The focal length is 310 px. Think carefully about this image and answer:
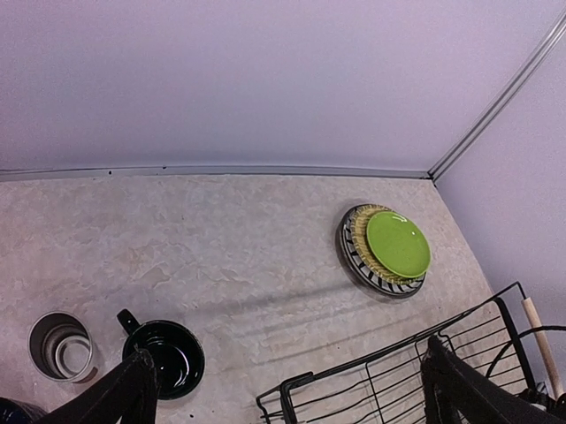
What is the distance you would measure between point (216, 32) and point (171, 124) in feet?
0.60

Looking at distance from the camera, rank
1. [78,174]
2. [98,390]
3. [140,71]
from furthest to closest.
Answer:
[78,174] > [140,71] > [98,390]

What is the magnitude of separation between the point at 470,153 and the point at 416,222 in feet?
1.07

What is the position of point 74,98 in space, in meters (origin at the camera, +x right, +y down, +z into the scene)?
(-0.313, -0.171, 0.374)

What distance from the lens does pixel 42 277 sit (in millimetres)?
343

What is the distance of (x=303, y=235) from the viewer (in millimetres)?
563

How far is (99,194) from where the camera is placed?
0.45 meters

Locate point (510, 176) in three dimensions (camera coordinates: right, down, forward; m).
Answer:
(0.623, -0.100, 0.698)

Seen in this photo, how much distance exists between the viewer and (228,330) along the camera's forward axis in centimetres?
41.3

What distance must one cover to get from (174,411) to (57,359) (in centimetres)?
16.5

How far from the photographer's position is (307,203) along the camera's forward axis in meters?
0.61

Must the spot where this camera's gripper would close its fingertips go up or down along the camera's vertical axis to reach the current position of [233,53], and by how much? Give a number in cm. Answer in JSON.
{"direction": "up", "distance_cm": 28.4}

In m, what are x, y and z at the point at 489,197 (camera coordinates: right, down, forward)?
(0.590, -0.044, 0.764)

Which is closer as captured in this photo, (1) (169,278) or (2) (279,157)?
(1) (169,278)

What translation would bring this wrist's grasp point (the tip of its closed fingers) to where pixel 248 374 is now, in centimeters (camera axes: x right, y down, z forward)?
(-5.0, 16.9, 29.2)

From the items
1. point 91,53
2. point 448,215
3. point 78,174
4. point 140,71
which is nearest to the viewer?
point 91,53

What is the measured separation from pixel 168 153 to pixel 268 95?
209mm

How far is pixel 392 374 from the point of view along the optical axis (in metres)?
0.46

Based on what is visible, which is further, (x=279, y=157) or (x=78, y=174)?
(x=279, y=157)

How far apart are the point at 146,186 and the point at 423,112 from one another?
2.032ft

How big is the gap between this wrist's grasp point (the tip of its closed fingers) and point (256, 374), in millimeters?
343

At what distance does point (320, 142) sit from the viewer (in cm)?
65.5

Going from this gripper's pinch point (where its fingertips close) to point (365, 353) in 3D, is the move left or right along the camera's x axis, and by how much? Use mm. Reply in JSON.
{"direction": "right", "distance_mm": 133}

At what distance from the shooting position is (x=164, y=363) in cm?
34.4

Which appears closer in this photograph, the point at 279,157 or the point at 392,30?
the point at 392,30

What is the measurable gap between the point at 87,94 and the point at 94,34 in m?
0.10

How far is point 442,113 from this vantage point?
68.4 cm
